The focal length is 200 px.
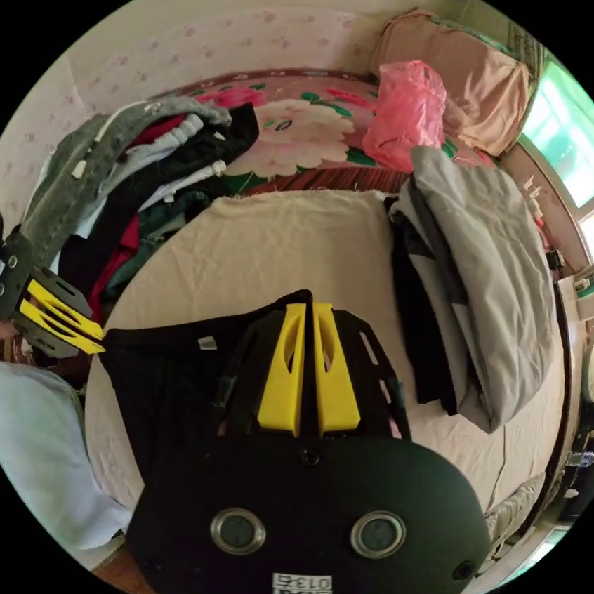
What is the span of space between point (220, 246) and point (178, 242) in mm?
74

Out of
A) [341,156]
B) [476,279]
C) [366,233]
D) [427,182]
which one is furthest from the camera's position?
[341,156]

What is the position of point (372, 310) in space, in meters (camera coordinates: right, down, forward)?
(0.101, 0.018, 0.250)

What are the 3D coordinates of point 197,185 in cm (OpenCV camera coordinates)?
(-19.8, -22.0, 32.7)

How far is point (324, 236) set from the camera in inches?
10.97

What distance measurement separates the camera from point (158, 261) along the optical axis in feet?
0.853

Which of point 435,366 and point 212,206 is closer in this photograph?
point 435,366

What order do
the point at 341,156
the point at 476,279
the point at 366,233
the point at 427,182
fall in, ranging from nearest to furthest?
1. the point at 476,279
2. the point at 427,182
3. the point at 366,233
4. the point at 341,156

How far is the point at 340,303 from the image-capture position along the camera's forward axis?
0.824 feet

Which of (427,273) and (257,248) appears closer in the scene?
(427,273)

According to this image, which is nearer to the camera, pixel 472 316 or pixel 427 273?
pixel 472 316

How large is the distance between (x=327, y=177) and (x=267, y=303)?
25.3 centimetres

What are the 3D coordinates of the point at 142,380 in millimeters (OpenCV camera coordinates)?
(-205, 105, 196)

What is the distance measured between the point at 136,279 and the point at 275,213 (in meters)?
0.245

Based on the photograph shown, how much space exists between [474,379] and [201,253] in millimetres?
396

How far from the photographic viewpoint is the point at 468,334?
0.159 metres

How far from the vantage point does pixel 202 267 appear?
0.850ft

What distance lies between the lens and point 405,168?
1.458 ft

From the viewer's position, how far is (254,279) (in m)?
0.256

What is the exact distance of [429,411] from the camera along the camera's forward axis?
8.32 inches

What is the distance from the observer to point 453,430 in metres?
0.200

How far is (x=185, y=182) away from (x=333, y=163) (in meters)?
0.377

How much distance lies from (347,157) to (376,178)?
0.227 meters
